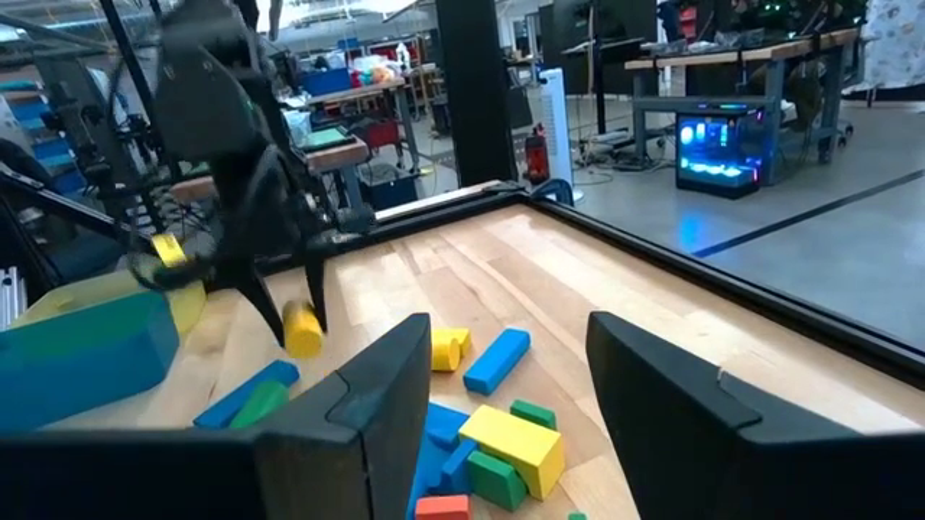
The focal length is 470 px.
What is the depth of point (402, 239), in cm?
78.2
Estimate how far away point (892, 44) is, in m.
3.595
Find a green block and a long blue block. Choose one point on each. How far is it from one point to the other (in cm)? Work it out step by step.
Green block: at (499, 486), depth ≈ 27.6 cm
Long blue block: at (444, 421), depth ≈ 33.8 cm
Difference in the image plane ≈ 3.9 cm
Depth difference = 33.8 - 27.6 = 6.2 cm
Distance = √(difference in the image plane² + depth difference²) = √(3.9² + 6.2²) = 7.3 cm
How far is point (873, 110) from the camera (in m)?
4.413
